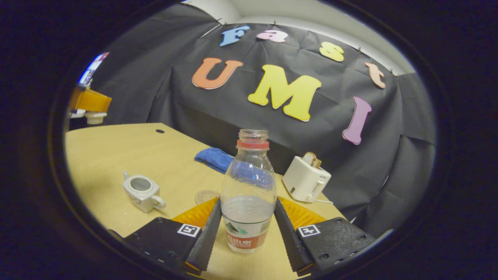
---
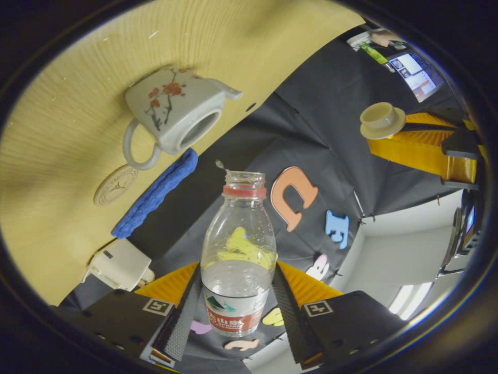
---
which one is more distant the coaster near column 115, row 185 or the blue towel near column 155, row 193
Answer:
The blue towel.
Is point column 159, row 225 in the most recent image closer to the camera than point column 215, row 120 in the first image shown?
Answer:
Yes.
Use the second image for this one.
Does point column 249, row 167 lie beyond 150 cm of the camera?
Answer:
No.
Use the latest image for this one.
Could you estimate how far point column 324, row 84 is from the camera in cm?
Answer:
73.8 cm.
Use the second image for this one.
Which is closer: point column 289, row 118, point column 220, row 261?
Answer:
Point column 220, row 261.
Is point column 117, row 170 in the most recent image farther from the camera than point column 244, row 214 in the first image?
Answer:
Yes.
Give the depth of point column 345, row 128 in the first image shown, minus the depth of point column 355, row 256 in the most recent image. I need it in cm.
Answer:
-77.1 cm.
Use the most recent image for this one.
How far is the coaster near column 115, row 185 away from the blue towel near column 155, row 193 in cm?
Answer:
18.5 cm.
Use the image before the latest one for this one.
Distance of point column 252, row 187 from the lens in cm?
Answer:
11.2 cm.
